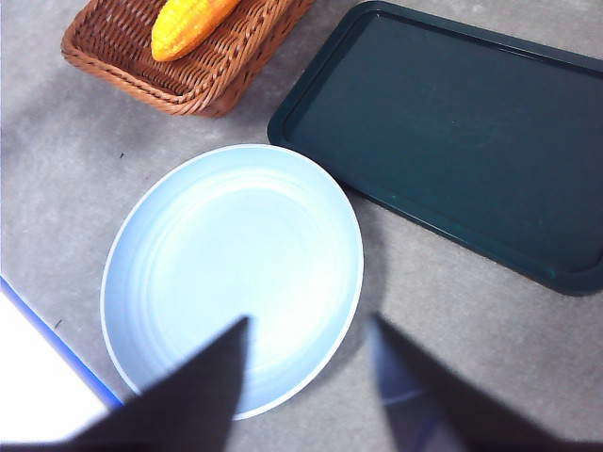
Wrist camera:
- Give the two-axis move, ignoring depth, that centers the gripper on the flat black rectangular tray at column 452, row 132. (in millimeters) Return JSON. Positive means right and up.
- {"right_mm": 103, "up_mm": 23}
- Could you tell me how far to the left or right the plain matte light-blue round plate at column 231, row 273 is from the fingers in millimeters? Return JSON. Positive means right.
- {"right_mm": -59}
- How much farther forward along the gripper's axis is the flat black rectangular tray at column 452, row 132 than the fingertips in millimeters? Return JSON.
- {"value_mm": 206}
